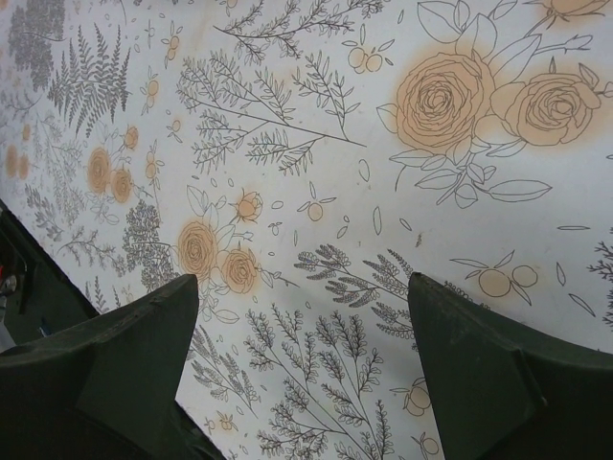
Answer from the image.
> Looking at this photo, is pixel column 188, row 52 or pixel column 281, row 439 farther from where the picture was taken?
pixel column 188, row 52
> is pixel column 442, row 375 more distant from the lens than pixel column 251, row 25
no
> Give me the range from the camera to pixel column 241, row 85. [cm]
about 22.3 cm
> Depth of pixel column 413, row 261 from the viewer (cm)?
about 16.4 cm
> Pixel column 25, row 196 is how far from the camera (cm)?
about 42.4 cm
